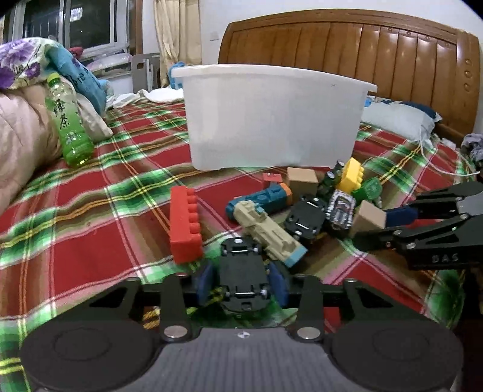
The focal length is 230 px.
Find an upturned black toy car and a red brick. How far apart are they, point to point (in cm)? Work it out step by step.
Upturned black toy car: pixel (241, 266), depth ≈ 14.2 cm
Red brick: pixel (184, 222), depth ≈ 16.2 cm
Gap across the image ≈ 5.0 cm
Depth gap = 16.2 - 14.2 = 2.0 cm
Total distance = √(gap across the image² + depth gap²) = √(5.0² + 2.0²) = 5.4 cm
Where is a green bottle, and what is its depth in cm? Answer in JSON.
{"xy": [71, 126], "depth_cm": 29.9}
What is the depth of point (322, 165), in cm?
30.9
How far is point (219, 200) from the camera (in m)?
0.230
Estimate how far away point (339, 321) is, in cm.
12.7
